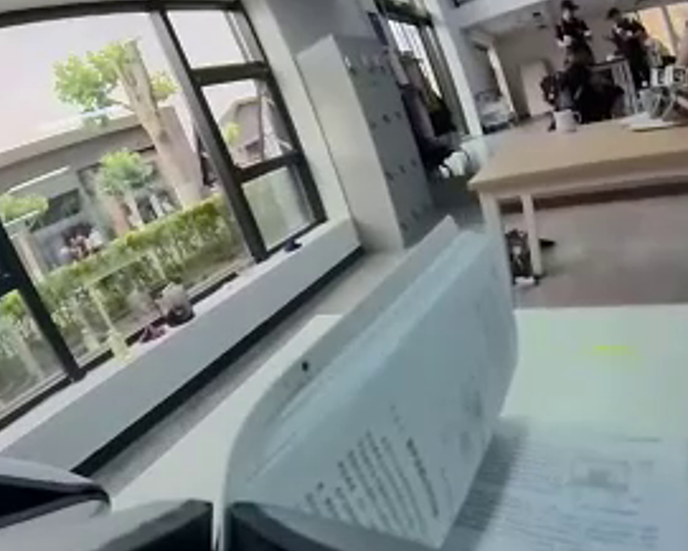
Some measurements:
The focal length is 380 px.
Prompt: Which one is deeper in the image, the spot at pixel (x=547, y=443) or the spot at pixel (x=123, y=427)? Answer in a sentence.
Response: The spot at pixel (x=123, y=427) is the more distant one.

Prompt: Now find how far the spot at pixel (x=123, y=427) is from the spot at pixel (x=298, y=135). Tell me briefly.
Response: Best guess: 2.87 meters.

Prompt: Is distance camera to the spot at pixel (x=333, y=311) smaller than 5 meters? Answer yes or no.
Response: Yes

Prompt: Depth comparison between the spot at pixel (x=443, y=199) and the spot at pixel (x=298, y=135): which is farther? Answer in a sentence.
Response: The spot at pixel (x=443, y=199) is the farther one.

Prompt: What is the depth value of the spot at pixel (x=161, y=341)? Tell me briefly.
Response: Around 1.98 meters.

